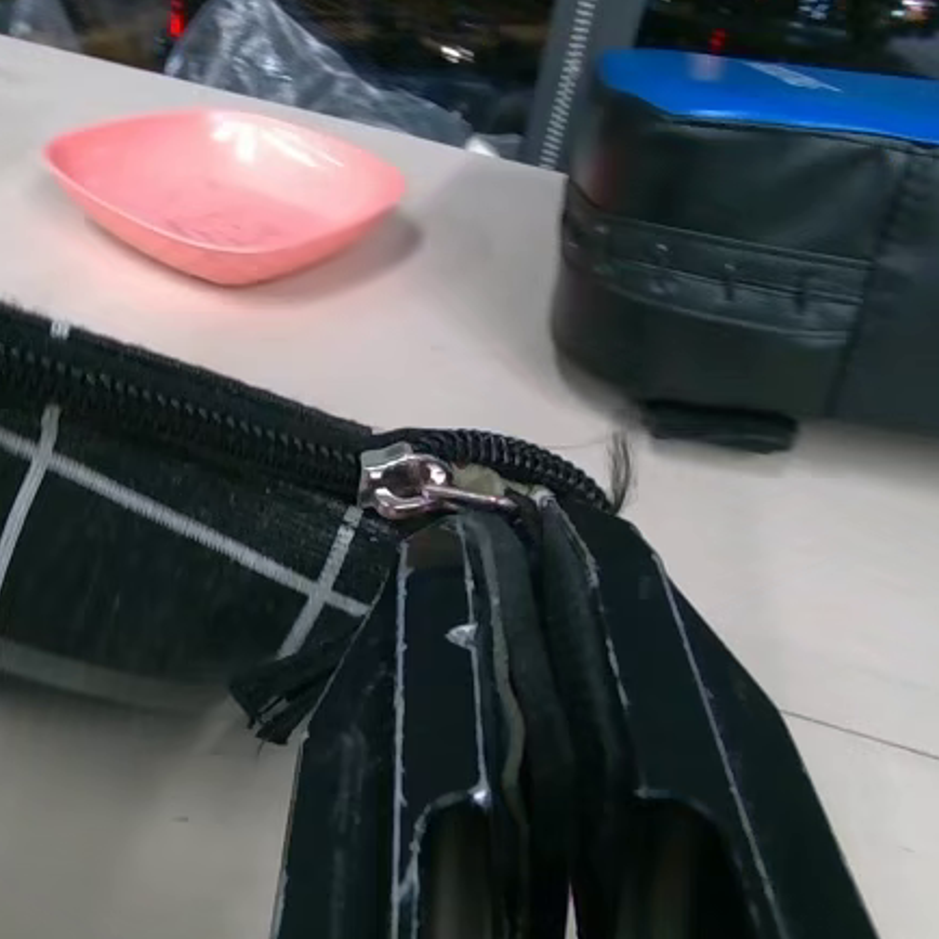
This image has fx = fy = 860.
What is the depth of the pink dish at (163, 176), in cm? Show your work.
Physical span ≈ 14.3 cm
Edges: (51, 143), (362, 235)
Apparent span = √((362 − 51)² + (235 − 143)²) = 324 px
Depth = focal length × physical span / apparent span = 860 × 14.3 / 324 = 38.0 cm
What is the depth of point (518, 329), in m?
0.374
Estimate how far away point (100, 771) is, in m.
0.184
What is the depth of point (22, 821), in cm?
17.3
